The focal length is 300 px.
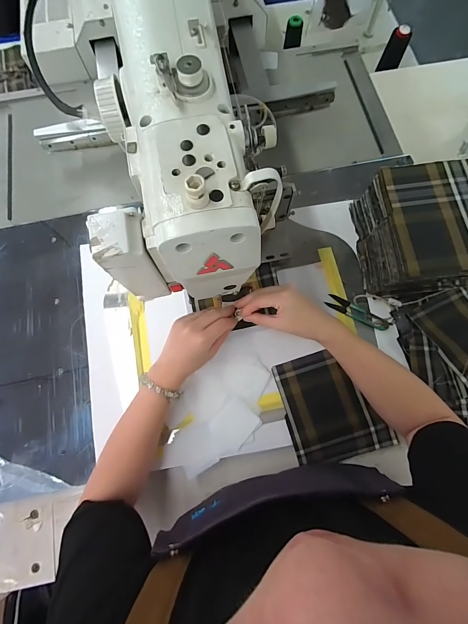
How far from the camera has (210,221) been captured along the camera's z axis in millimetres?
254

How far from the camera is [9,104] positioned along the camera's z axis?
647 mm

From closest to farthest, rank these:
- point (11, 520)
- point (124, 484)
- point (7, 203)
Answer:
point (124, 484) → point (11, 520) → point (7, 203)

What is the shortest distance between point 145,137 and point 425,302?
48.7cm

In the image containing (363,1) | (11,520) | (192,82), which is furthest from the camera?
(363,1)

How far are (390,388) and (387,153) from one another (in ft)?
1.522

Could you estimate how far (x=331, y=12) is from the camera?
74.9 cm

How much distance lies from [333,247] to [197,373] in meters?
0.322

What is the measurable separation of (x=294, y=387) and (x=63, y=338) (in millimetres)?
383

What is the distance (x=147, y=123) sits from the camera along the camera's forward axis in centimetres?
29.1

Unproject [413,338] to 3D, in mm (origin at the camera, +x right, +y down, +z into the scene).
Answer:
(291, 42, 482)

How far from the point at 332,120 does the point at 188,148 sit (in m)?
0.477

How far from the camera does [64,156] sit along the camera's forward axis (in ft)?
1.858

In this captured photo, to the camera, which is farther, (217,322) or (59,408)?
(59,408)

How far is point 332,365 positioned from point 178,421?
25.4 centimetres

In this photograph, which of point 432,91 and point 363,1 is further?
point 363,1

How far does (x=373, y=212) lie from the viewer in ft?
1.542

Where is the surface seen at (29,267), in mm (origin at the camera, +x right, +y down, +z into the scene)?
(-363, -80, 530)

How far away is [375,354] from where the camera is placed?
0.416 m

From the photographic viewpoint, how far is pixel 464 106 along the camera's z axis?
1.968 feet

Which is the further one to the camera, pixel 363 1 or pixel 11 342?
pixel 363 1

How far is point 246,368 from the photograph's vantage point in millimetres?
475

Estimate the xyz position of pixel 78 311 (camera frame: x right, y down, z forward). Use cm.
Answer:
(-26.2, -0.1, 50.3)
